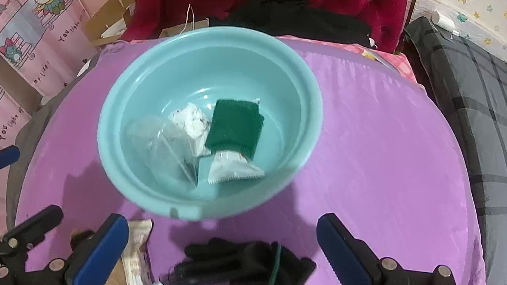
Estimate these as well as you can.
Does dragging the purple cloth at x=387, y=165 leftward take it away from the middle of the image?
no
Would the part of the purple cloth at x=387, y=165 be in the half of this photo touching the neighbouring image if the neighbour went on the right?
yes
